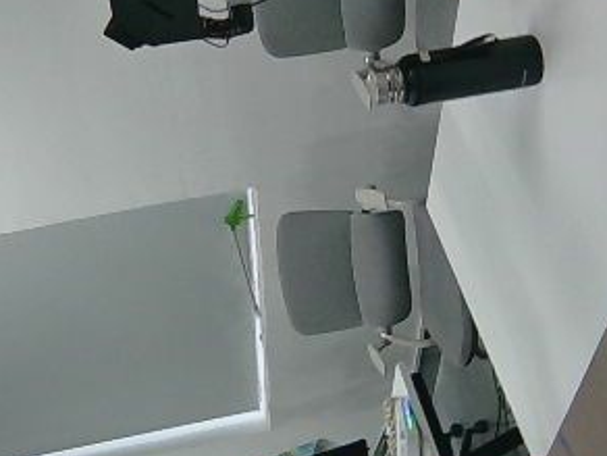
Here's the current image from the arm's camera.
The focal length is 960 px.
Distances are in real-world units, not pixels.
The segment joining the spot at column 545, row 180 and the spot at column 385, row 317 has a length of 194 centimetres.
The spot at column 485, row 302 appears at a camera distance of 168 centimetres.
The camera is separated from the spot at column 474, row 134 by 159 centimetres.
